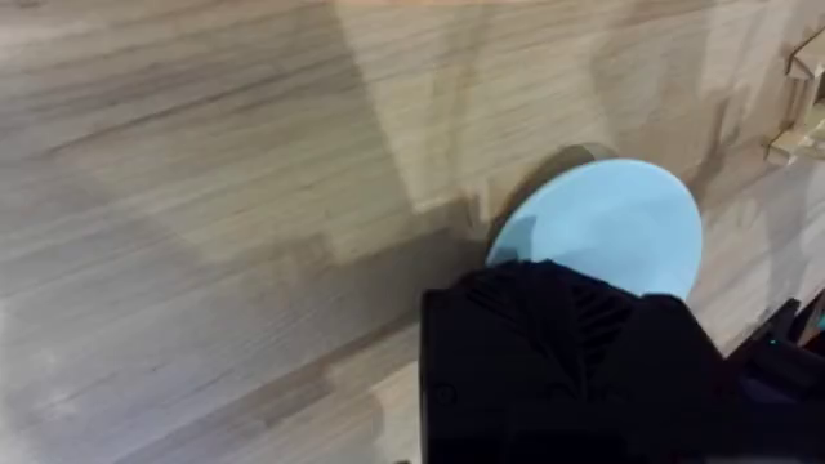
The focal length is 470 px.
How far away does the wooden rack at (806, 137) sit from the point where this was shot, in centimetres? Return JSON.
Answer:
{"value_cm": 34.8}
